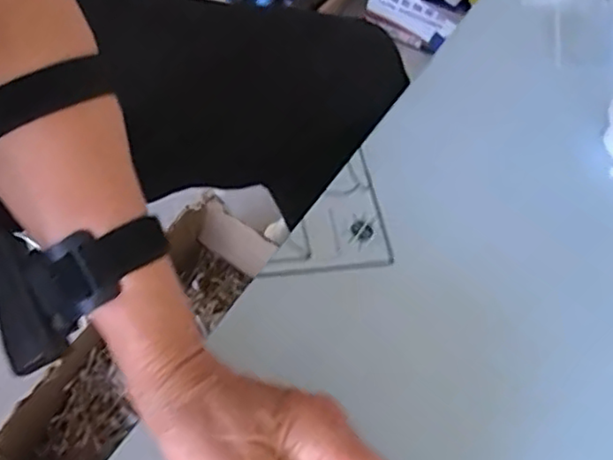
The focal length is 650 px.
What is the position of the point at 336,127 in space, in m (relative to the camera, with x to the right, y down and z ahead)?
(0.024, -0.095, 0.603)

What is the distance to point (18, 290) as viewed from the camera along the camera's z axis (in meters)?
0.31

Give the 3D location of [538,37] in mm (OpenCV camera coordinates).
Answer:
(169, -146, 510)

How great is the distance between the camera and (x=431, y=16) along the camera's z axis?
3.411 feet

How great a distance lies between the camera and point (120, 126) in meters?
0.31

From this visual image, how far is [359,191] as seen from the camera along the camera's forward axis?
43.1 centimetres

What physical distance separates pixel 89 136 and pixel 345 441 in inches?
6.84

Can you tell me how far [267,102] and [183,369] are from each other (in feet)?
1.27

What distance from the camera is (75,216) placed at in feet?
0.96

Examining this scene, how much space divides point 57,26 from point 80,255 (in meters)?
0.11

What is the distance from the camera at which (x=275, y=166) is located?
0.66 meters

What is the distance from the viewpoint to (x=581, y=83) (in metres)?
0.49

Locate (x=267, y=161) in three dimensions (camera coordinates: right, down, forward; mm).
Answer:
(-42, -71, 663)

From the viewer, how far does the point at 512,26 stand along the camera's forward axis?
0.53 metres

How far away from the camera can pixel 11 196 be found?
11.95 inches

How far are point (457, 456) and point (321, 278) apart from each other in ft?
0.38
